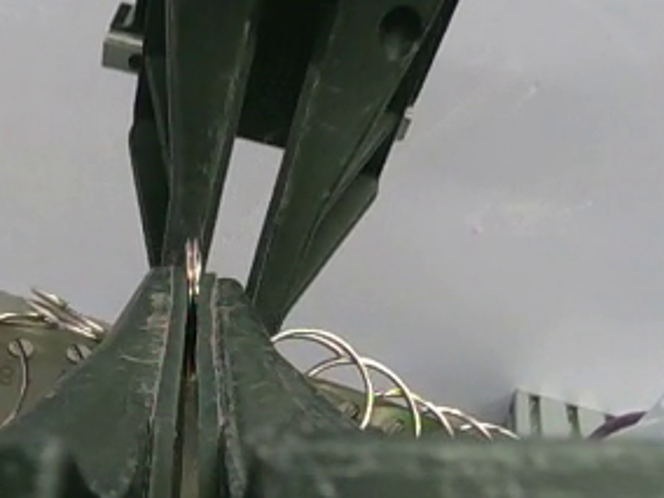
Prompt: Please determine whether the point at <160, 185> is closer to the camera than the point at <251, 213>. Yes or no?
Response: yes

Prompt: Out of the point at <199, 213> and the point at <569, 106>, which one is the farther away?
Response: point at <569, 106>

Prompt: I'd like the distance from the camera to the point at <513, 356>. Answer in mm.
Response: 785

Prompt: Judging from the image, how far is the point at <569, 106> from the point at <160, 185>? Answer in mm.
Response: 543

